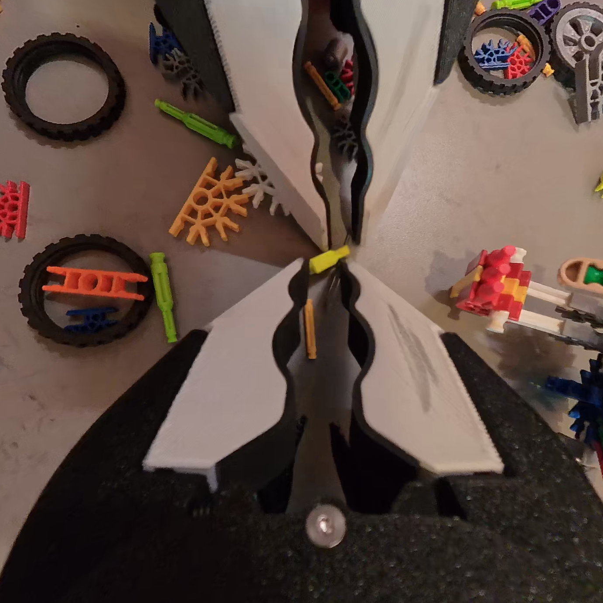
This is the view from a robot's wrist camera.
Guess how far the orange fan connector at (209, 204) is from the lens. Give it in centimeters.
15.1 centimeters

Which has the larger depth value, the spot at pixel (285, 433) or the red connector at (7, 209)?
the red connector at (7, 209)

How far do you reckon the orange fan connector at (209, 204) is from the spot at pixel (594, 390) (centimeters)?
16.9 centimeters

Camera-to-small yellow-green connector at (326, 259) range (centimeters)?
15.0 centimeters

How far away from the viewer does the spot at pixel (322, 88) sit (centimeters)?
16.3 centimeters

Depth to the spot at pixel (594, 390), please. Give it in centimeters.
12.4 centimeters

